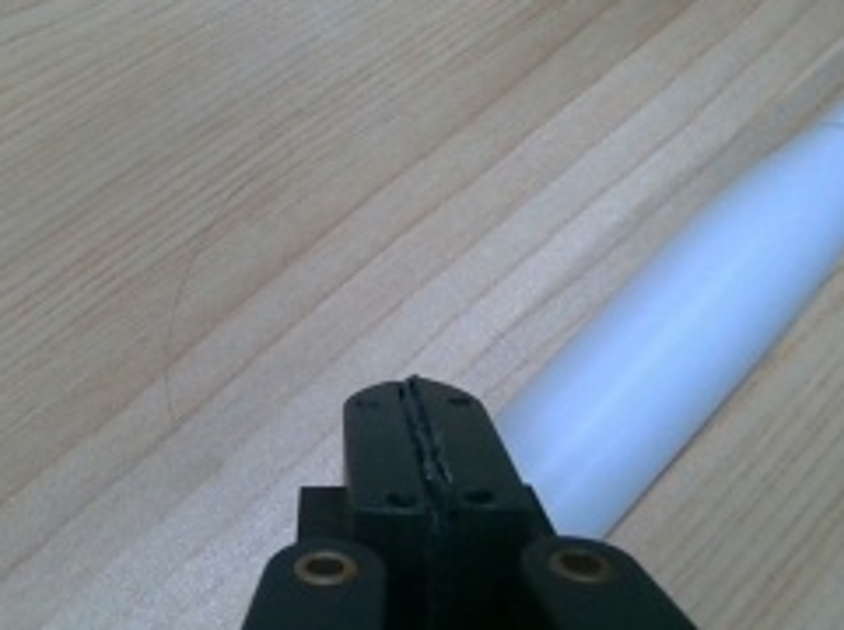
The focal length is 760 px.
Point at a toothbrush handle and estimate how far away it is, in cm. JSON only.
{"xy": [705, 313], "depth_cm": 13.4}
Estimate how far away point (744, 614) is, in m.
0.126
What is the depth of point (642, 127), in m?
0.154
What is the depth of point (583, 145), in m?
0.154
